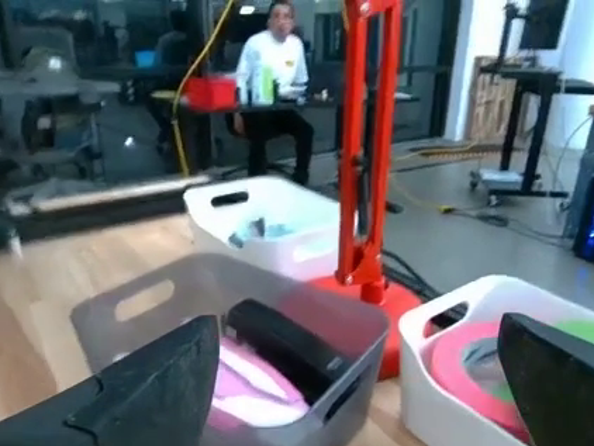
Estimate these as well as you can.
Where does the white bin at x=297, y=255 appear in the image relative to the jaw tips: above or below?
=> above
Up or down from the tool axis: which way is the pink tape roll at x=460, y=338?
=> down
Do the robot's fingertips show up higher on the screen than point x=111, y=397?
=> yes
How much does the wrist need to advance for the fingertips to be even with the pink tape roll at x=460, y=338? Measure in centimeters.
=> approx. 20.9 centimeters
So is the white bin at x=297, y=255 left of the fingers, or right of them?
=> left
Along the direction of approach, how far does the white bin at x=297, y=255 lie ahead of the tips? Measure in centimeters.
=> approx. 33.8 centimeters
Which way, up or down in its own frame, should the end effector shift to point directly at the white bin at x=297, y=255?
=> down
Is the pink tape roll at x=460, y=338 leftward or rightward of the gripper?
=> right
